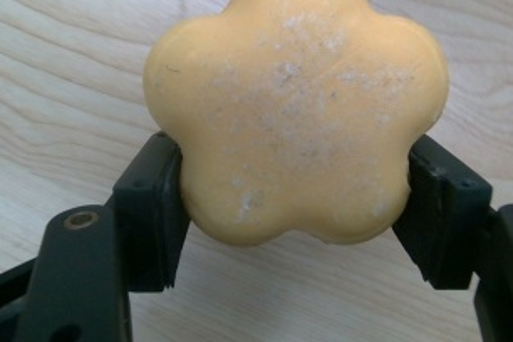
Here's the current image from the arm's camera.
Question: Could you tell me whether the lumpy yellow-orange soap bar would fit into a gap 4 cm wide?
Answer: Nope

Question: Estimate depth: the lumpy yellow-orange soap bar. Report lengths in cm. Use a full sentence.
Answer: The picture puts the lumpy yellow-orange soap bar at a depth of 6.9 cm.

